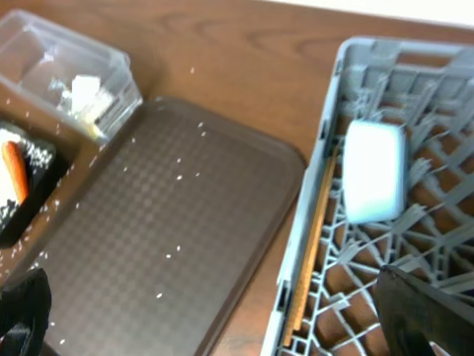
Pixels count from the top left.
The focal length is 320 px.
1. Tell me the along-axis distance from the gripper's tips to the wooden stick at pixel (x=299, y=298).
20.0 cm
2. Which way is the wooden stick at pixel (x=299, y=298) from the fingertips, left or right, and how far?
right by 9.8 cm
